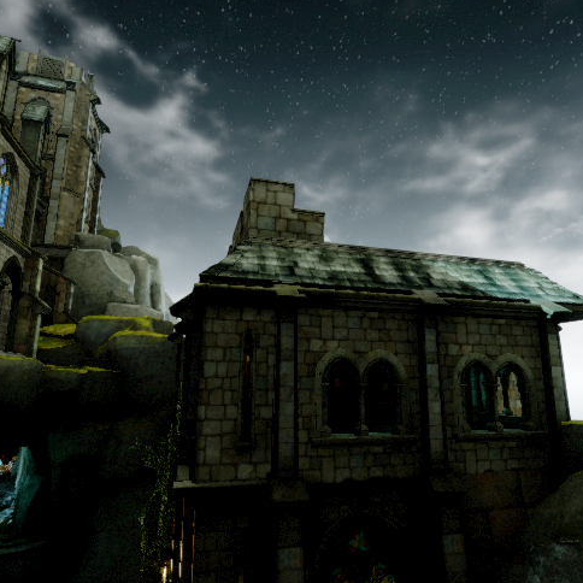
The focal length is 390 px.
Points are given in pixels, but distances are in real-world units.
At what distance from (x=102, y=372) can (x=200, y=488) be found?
1390 cm

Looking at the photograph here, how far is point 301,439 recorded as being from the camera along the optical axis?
8.55 meters

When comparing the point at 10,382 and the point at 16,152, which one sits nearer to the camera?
the point at 10,382

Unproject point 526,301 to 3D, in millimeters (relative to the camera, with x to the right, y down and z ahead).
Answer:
(6825, 310, 11157)

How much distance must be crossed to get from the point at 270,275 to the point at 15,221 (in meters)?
23.9

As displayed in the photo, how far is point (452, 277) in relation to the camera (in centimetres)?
1137

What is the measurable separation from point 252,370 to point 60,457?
1547 cm

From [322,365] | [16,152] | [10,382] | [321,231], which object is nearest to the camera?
[322,365]

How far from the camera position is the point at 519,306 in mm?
10559

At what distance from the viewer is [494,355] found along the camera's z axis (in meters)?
10.3

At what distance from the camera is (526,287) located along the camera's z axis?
467 inches

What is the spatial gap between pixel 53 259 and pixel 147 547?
2181 cm

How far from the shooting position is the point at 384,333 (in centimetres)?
963

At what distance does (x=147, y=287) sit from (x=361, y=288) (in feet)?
97.7

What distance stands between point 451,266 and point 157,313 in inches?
922

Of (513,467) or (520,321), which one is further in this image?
(520,321)

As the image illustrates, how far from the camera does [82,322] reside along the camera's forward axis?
880 inches

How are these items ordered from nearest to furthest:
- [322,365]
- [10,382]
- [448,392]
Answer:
[322,365]
[448,392]
[10,382]

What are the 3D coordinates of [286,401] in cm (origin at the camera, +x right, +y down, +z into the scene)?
(-12, 251, 867)

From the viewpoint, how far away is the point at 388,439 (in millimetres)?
8866

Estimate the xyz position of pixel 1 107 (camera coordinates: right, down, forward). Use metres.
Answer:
(-16.64, -10.52, 22.55)

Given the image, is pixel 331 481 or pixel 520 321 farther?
pixel 520 321

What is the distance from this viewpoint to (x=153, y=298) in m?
36.6
